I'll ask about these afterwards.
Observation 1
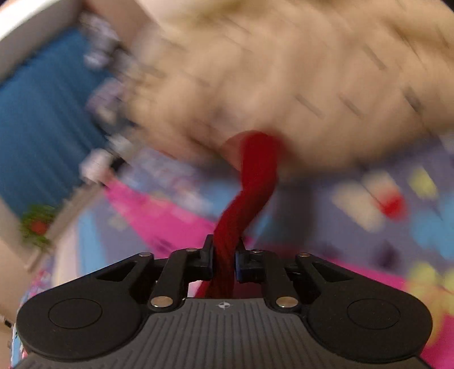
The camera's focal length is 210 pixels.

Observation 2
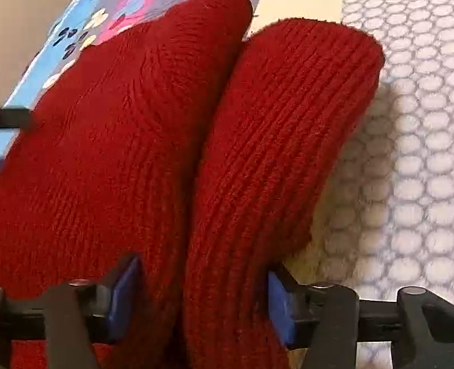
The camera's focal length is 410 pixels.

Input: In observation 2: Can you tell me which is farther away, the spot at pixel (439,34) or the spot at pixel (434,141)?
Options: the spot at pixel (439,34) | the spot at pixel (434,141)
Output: the spot at pixel (439,34)
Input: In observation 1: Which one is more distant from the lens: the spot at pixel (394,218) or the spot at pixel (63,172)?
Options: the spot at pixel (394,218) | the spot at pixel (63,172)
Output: the spot at pixel (63,172)
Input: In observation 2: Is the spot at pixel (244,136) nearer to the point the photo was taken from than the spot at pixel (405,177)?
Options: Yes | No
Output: Yes
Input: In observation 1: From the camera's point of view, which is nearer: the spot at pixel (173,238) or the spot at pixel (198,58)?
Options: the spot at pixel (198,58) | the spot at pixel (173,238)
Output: the spot at pixel (198,58)
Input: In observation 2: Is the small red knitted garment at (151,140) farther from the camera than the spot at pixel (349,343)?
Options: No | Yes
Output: Yes
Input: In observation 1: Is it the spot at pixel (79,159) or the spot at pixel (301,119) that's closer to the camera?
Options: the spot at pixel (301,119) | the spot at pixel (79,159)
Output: the spot at pixel (301,119)
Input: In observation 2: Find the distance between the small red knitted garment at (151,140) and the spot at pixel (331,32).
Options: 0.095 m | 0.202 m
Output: 0.095 m
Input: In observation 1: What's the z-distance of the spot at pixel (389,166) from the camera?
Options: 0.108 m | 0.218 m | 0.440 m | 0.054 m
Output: 0.218 m
